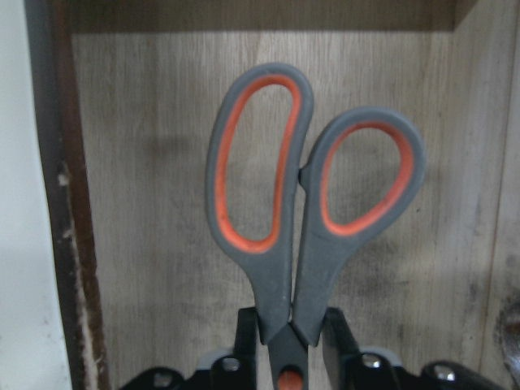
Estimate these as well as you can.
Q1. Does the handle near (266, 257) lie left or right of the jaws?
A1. For the handle near (266, 257), it's left.

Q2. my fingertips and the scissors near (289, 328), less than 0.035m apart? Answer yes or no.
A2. yes

